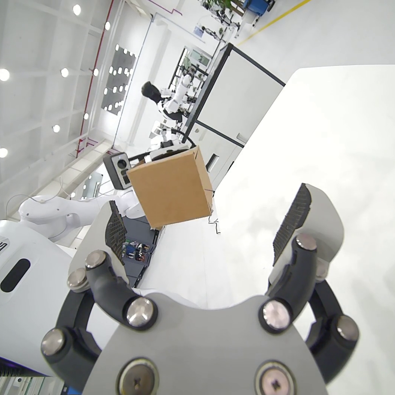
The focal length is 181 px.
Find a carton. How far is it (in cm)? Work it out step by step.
Location: (169, 191)
Edges: (163, 159), (183, 221)
Size in pixels = sqrt((183 - 163)^2 + (221 - 159)^2) = 65 px
Actual size ≈ 7.8 cm
Distance = focal length * actual size / size in pixels = 181 * 7.8 / 65 = 21.7 cm
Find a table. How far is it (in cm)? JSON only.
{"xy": [354, 131], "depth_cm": 31.9}
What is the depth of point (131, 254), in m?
4.729
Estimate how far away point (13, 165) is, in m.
4.331
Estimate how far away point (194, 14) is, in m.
4.629
